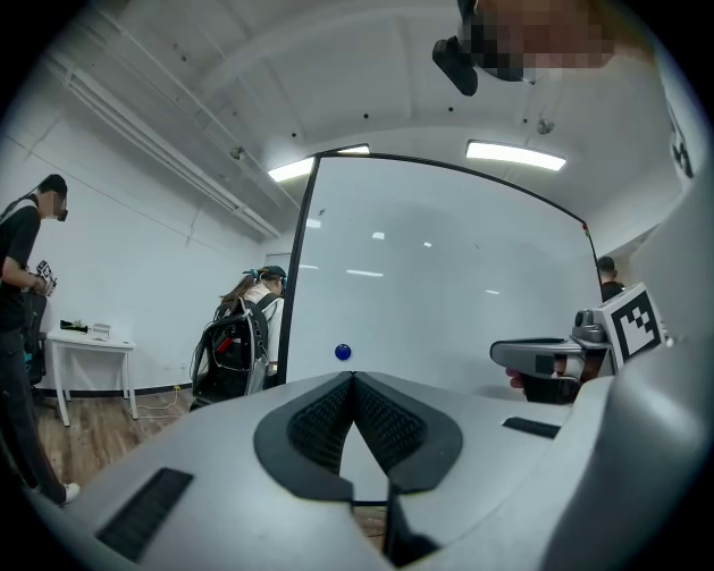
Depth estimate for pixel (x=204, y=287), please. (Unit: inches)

81.0 inches

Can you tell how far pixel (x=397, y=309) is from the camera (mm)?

324 millimetres

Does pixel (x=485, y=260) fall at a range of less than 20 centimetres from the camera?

No

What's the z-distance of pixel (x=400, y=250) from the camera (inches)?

13.8 inches

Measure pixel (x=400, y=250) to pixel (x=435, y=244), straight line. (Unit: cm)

8.4 centimetres

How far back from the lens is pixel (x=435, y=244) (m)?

0.353 metres

